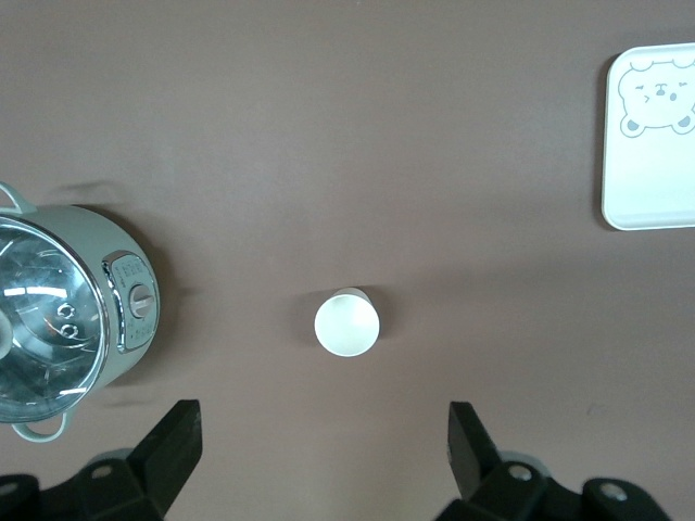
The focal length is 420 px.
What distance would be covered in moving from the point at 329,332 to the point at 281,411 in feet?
0.652

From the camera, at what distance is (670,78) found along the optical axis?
51.4 cm

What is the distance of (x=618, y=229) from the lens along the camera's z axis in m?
0.550

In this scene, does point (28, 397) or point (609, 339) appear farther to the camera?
point (609, 339)

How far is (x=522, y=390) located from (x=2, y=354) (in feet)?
2.097

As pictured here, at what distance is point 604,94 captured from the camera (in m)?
0.522

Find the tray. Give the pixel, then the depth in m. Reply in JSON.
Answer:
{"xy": [652, 175], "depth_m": 0.534}

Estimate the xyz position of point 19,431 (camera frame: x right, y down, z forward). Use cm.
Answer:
(-40.6, 20.3, 51.1)

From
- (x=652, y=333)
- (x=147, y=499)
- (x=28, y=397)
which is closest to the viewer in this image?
(x=147, y=499)

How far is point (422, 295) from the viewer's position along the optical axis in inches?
22.67

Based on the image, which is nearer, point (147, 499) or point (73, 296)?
point (147, 499)

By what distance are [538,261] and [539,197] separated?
85mm

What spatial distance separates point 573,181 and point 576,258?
102 millimetres

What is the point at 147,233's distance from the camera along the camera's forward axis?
0.577 metres

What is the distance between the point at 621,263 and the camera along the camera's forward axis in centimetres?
55.7

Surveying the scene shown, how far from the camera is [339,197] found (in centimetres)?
55.7

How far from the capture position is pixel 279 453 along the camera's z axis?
62.5 cm

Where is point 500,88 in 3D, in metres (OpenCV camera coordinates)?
(0.187, -0.222, 0.526)
